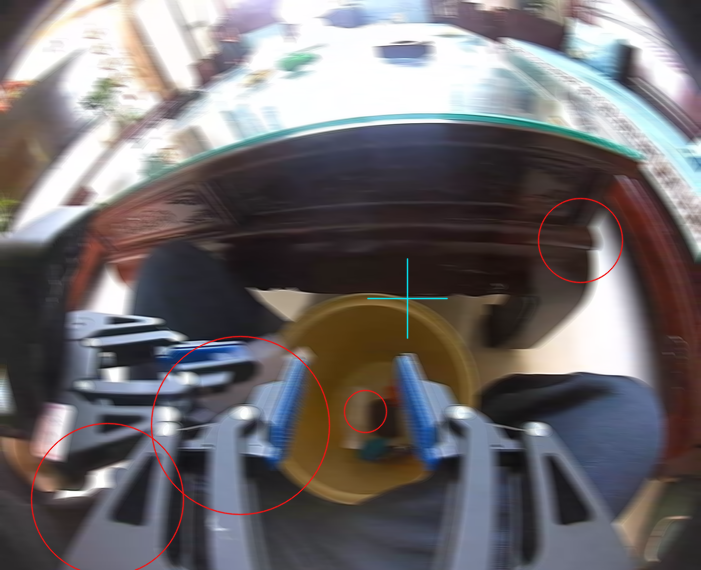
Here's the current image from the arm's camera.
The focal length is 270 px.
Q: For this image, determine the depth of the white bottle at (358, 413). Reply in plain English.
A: Depth: 52.1 cm.
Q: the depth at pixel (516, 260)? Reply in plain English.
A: 28.3 cm from the camera.
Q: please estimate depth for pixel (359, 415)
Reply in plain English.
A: 51.8 cm or so.
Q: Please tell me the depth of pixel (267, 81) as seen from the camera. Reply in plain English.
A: Estimated at 34.1 cm.
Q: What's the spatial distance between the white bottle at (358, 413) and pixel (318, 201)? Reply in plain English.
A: roughly 42.8 cm
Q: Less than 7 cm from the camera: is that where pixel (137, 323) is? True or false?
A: False
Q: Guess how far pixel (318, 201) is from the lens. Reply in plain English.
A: I'd estimate 27.1 cm.
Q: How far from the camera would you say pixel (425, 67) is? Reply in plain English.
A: About 25.5 cm from the camera.
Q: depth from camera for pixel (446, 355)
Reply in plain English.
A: Roughly 35.0 cm.
